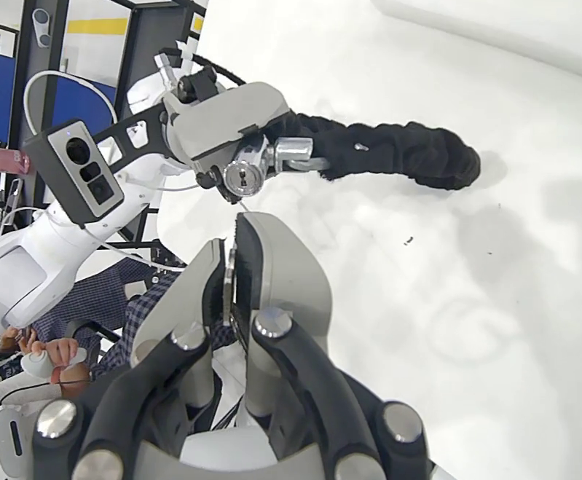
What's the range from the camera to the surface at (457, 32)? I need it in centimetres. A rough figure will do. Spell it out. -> Thirty-six centimetres.
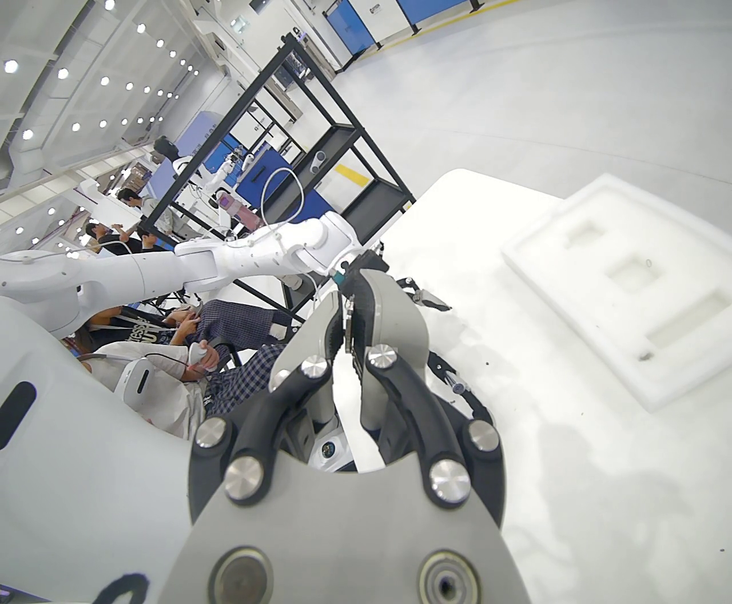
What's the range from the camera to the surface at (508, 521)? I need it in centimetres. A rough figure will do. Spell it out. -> Thirty-two centimetres.
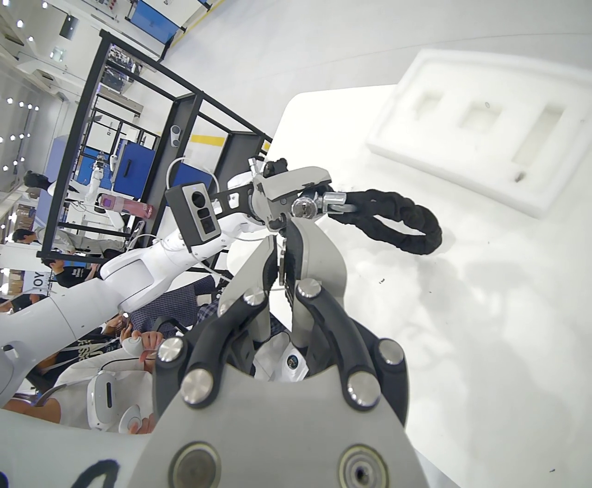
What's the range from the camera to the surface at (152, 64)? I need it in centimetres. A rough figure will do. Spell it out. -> Seventy-nine centimetres.
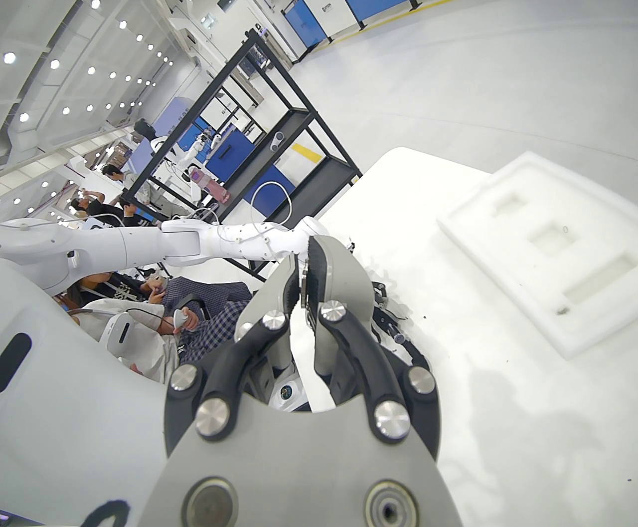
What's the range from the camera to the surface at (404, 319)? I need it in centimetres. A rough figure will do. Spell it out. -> Forty-five centimetres.
